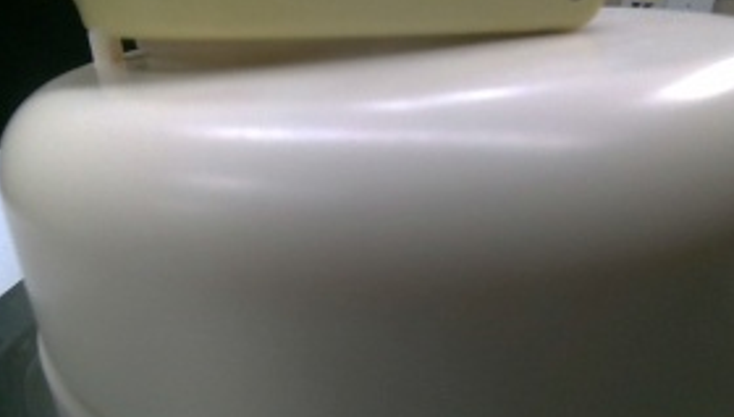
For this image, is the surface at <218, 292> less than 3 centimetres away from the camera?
no

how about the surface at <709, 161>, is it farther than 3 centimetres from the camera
yes

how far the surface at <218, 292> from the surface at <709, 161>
Approximately 4.1 centimetres.

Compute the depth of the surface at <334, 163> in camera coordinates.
About 4.5 centimetres.

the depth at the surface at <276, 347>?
The camera is 4.6 centimetres from the surface at <276, 347>.

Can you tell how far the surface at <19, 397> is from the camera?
Roughly 6.3 centimetres from the viewpoint.

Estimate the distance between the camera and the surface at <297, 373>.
The surface at <297, 373> sits about 4.6 centimetres away.

